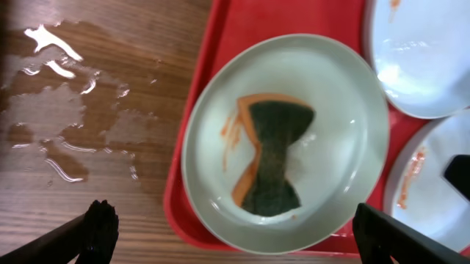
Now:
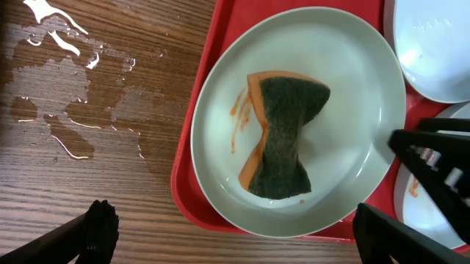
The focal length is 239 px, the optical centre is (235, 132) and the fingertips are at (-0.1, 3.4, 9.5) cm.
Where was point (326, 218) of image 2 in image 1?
[318, 233]
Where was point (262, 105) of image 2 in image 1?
[253, 127]
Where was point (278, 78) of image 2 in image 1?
[266, 101]
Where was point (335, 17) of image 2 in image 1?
[317, 43]
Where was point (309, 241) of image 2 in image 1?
[302, 256]
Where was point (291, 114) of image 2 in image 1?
[279, 135]
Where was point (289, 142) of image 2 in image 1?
[279, 162]
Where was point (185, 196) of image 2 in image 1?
[178, 215]
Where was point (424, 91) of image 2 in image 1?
[406, 107]
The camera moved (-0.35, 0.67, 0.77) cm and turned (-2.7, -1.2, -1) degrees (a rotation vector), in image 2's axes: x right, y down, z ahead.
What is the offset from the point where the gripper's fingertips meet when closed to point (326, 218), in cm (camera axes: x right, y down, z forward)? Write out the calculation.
In image 1: (318, 233)
Lens distortion: small
Without the rotation = (318, 233) rotated by (2.7, 1.2, 1) degrees = (320, 222)
Parallax in x = 320 - 326 = -6 px, too small to triangulate
Depth: about 21.8 cm
Right of the camera = (x - centre x) * depth / focal length = (326 - 235) * 21.8 / 239 = 8.3 cm
Down from the camera = (y - centre y) * depth / focal length = (218 - 132) * 21.8 / 239 = 7.8 cm
Offset = (right, down, depth) - fingertips = (8.3, 7.8, 21.8) - (-0.1, 3.4, 9.5) = (8.4, 4.4, 12.3) cm
Is that point where the fingertips would close? no
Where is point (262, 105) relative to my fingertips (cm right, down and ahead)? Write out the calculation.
In image 1: (253, 127)
Lens distortion: small
Without the rotation = (253, 127) rotated by (2.7, 1.2, 1) degrees = (258, 116)
Parallax in y = 116 - 105 = 11 px
Pixels from centre = 116 - 132 = -16 px
Depth = (focal length * move down - pixels from centre * move ahead) / parallax = (239 * 0.67 - (-16) * 0.77) / 11 = (160.13 - (-12.32)) / 11 = 172.45 / 11 = 15.7 cm
Right of the camera = (x - centre x) * depth / focal length = (262 - 235) * 15.7 / 239 = 1.8 cm
Down from the camera = (y - centre y) * depth / focal length = (105 - 132) * 15.7 / 239 = -1.8 cm
Offset = (right, down, depth) - fingertips = (1.8, -1.8, 15.7) - (-0.1, 3.4, 9.5) = (1.9, -5.2, 6.2) cm
Is that point where the fingertips would close? no
